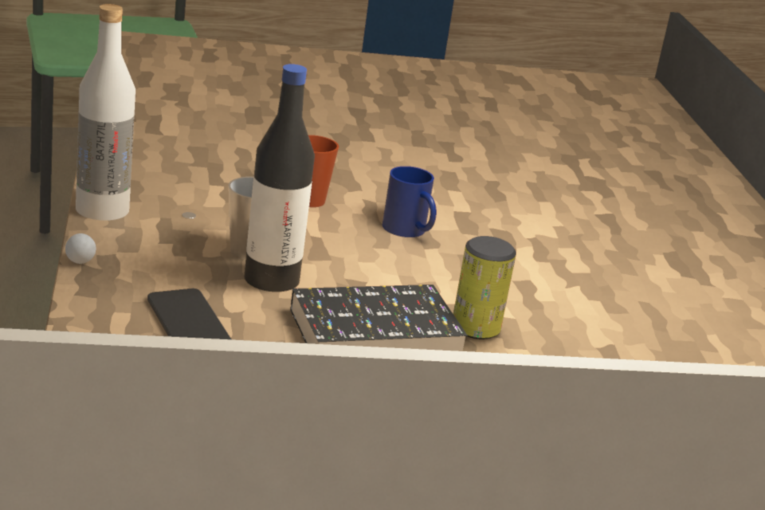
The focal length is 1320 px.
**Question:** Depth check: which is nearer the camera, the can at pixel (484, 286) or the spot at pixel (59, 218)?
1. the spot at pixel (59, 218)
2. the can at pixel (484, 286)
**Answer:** 2.

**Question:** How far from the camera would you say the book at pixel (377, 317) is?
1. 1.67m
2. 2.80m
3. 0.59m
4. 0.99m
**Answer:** 1.

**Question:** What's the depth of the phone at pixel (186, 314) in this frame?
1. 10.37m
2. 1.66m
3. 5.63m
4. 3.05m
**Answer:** 2.

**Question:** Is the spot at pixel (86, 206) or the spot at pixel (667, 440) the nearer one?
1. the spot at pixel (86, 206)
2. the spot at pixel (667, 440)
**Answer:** 2.

